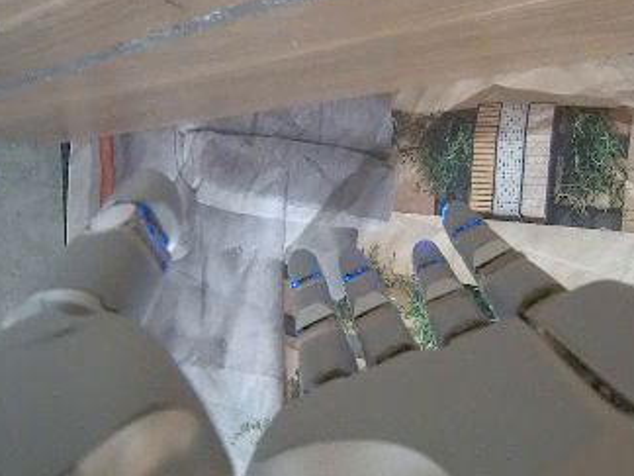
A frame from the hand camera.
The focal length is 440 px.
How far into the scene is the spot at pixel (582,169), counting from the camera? Its depth is about 0.429 metres.
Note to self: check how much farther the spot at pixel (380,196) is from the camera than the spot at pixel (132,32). Just about 0.152 metres.
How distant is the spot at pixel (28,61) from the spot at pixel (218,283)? It's about 0.383 metres.
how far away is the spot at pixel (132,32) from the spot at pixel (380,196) About 0.306 metres.
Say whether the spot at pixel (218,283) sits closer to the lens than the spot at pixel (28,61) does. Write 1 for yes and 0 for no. 0
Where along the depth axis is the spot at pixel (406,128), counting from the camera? It's roughly 0.556 metres from the lens.
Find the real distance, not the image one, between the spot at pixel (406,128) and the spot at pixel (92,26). 0.338 metres
